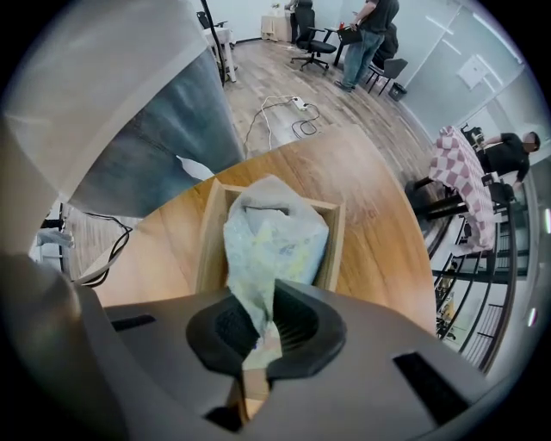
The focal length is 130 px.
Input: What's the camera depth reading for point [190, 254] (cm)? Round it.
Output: 18
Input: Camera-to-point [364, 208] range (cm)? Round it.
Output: 19
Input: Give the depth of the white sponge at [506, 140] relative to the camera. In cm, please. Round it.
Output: No white sponge in view.
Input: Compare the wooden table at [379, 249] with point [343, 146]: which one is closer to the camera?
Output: wooden table at [379, 249]
